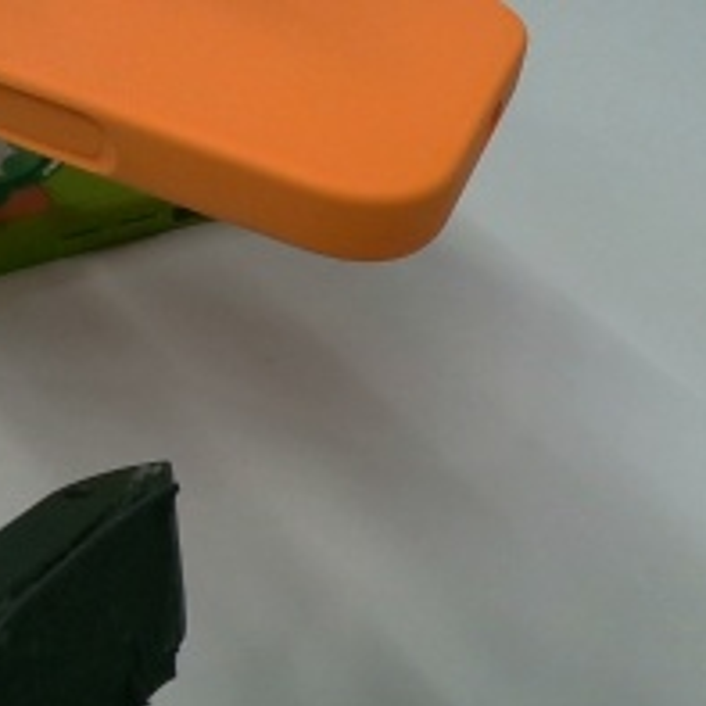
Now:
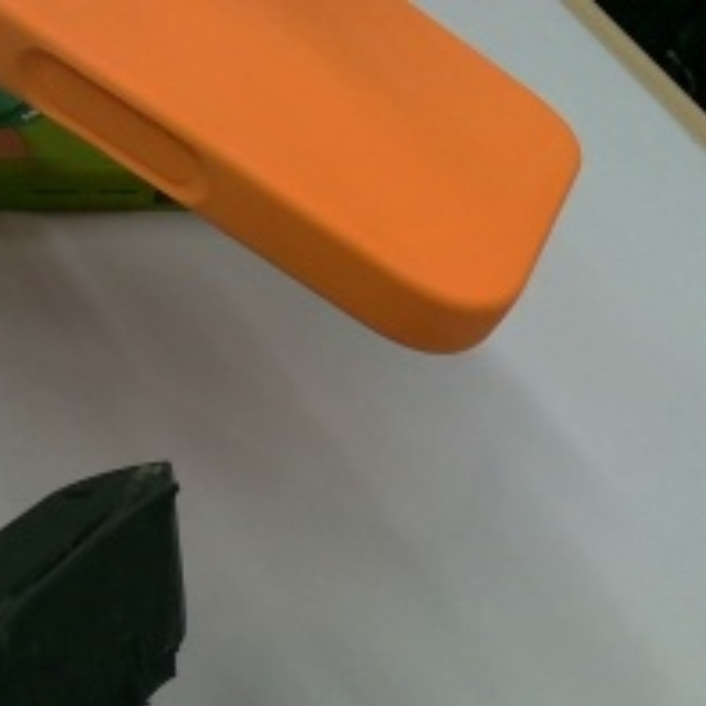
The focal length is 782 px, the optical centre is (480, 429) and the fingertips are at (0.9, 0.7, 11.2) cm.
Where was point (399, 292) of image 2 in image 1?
[304, 200]
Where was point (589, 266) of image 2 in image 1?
[633, 173]
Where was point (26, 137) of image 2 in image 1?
[48, 190]
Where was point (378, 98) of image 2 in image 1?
[290, 41]
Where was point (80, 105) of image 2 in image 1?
out of view
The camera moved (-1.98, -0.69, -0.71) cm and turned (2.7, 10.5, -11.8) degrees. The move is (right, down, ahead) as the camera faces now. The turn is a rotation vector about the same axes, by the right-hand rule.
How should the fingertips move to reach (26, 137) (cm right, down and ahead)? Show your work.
Match in image 1: (48, 190)
Lens distortion: small
With the camera's turn undone = (48, 190) rotated by (-2.7, -10.5, 11.8) degrees = (-87, 96)
Parallax in x = -87 - 26 = -113 px
Pixels from centre = -87 - 480 = -567 px
Depth = (focal length * move right - pixels from centre * move ahead) / parallax = (782 * (-1.98) - (-567) * (-0.71)) / (-113) = (-1548.36 - 402.57) / (-113) = -1950.93 / (-113) = 17.3 cm
Right of the camera = (x - centre x) * depth / focal length = (26 - 480) * 17.3 / 782 = -10.0 cm
Down from the camera = (y - centre y) * depth / focal length = (137 - 429) * 17.3 / 782 = -6.5 cm
Offset = (right, down, depth) - fingertips = (-10.0, -6.5, 17.3) - (0.9, 0.7, 11.2) = (-10.9, -7.2, 6.1) cm
Between the fingers? no
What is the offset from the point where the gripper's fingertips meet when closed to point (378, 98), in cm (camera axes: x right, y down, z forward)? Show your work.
Match in image 1: (290, 41)
Lens distortion: small
With the camera's turn undone = (290, 41) rotated by (-2.7, -10.5, 11.8) degrees = (222, 20)
Parallax in x = 222 - 378 = -156 px
Pixels from centre = 222 - 480 = -258 px
Depth = (focal length * move right - pixels from centre * move ahead) / parallax = (782 * (-1.98) - (-258) * (-0.71)) / (-156) = (-1548.36 - 183.18) / (-156) = -1731.54 / (-156) = 11.1 cm
Right of the camera = (x - centre x) * depth / focal length = (378 - 480) * 11.1 / 782 = -1.4 cm
Down from the camera = (y - centre y) * depth / focal length = (98 - 429) * 11.1 / 782 = -4.7 cm
Offset = (right, down, depth) - fingertips = (-1.4, -4.7, 11.1) - (0.9, 0.7, 11.2) = (-2.3, -5.4, -0.1) cm
Between the fingers? no
